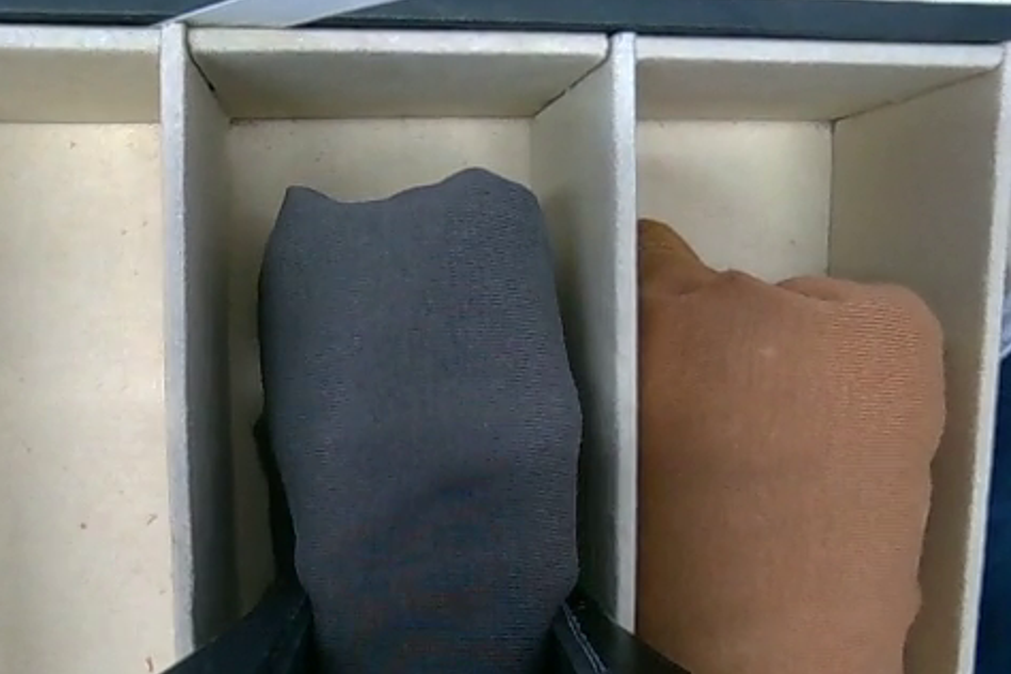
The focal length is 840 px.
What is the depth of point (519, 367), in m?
0.108
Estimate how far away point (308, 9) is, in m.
0.102
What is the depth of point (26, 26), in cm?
10.2
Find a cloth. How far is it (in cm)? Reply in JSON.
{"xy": [794, 393], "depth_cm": 11.3}
